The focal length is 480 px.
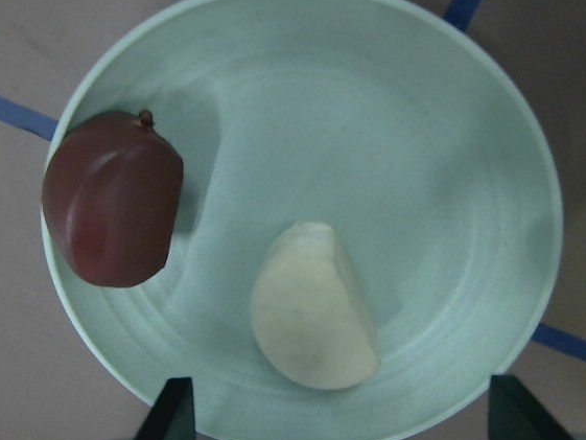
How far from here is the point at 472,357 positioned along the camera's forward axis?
0.678 feet

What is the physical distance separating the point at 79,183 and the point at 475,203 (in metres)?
0.148

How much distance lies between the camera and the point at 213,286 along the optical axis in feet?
0.730

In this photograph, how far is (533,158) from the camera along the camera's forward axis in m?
0.170

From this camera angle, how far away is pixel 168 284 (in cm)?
22.3

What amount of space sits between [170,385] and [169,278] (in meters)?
0.086

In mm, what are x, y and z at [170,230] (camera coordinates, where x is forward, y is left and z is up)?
(188, 47, -4)

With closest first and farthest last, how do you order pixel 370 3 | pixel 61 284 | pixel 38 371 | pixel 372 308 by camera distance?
pixel 370 3 → pixel 61 284 → pixel 372 308 → pixel 38 371

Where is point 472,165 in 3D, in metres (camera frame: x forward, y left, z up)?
(0.186, -0.070, 0.021)

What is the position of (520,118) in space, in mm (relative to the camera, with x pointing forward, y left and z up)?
(164, -78, 35)

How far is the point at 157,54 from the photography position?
0.173 m

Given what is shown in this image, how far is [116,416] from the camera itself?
26.0 centimetres

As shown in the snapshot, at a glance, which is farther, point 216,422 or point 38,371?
point 38,371

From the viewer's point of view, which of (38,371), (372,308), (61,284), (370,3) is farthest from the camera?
(38,371)

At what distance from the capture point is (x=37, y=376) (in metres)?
0.254

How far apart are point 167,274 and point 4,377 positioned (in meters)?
0.115

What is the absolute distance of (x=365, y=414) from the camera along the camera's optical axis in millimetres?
226

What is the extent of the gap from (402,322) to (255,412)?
8.2 cm

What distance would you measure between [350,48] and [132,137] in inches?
3.29

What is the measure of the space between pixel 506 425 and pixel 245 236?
0.402ft

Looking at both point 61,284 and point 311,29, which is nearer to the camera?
point 311,29

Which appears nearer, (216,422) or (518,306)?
(518,306)

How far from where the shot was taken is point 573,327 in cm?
21.8
